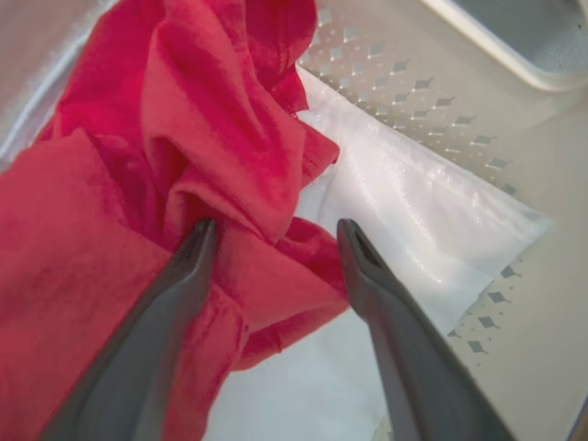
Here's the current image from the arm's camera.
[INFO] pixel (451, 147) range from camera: 147 millimeters.
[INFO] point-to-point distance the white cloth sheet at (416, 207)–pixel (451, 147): 33 millimeters.
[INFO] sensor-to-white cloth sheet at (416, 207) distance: 160 millimeters.
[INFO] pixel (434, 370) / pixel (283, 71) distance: 123 millimeters.
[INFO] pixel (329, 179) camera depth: 159 millimeters.
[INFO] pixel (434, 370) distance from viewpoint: 64 millimeters.
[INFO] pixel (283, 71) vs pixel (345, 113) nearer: Pixel (283, 71).
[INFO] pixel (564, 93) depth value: 99 millimeters.
